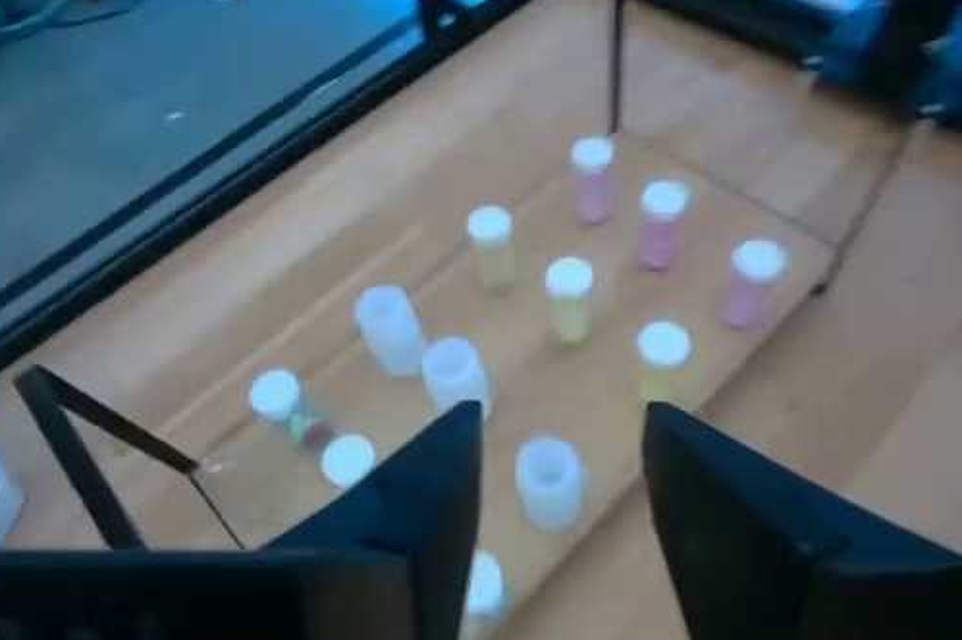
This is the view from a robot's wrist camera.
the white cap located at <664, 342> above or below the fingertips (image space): above
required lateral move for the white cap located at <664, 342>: right
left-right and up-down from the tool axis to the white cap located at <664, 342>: right by 7.3 cm, down by 6.3 cm
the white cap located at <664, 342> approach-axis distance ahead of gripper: 21.1 cm
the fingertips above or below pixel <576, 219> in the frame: below
